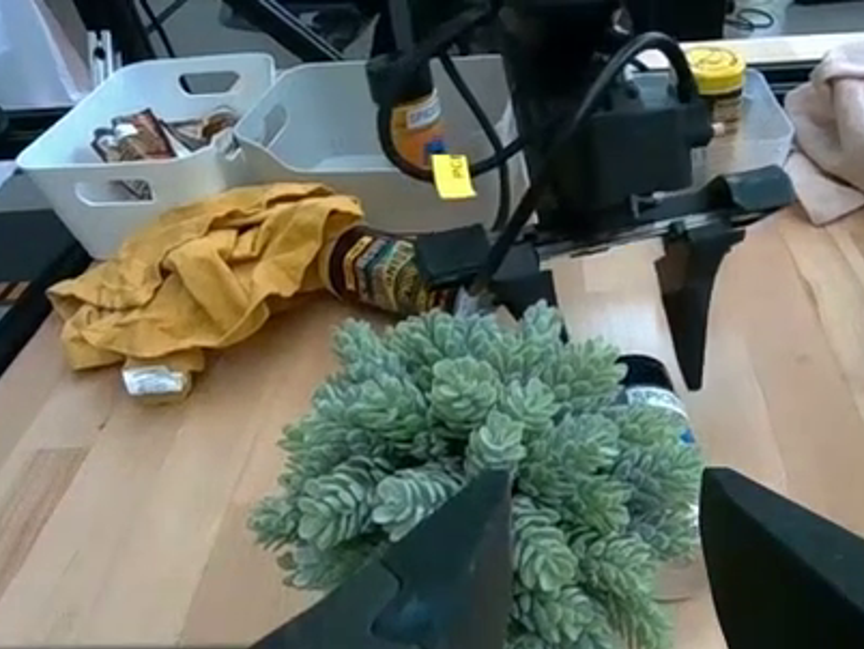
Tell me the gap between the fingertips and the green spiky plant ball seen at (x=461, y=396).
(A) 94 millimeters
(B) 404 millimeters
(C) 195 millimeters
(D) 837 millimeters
(A) 94 millimeters
